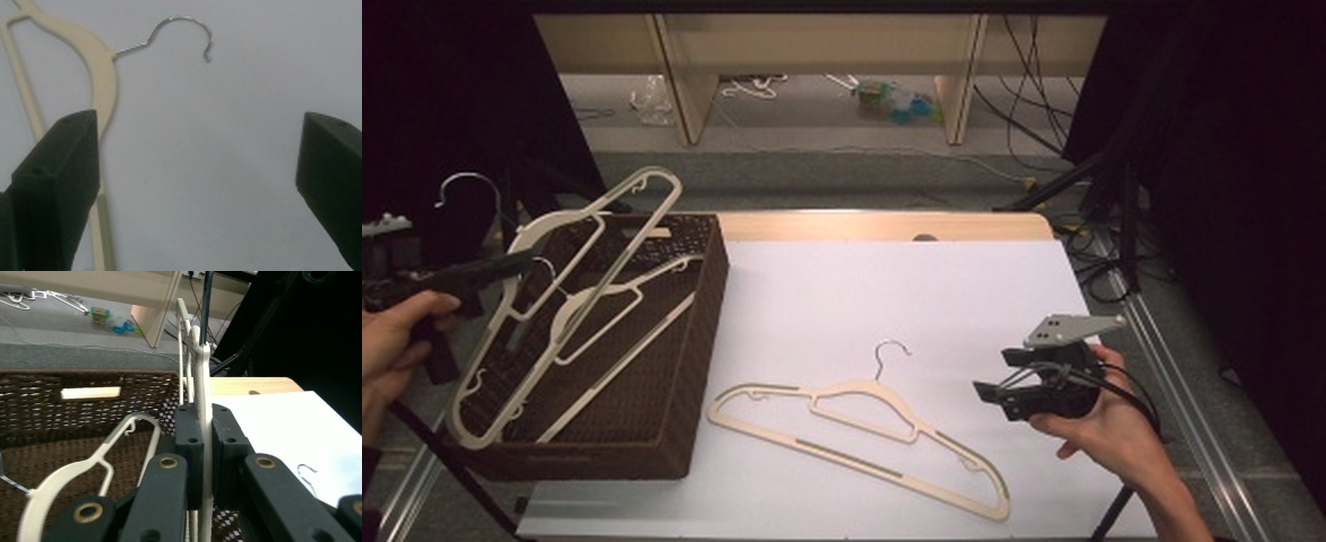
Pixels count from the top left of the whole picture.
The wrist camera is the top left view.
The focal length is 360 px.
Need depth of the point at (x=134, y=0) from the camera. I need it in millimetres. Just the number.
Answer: 301
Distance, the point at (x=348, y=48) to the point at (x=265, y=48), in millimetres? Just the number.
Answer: 65
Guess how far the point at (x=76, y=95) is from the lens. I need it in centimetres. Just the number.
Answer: 26.0
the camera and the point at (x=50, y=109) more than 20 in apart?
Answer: No
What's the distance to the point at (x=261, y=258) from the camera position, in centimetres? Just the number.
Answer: 21.5
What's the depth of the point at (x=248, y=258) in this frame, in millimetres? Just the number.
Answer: 214
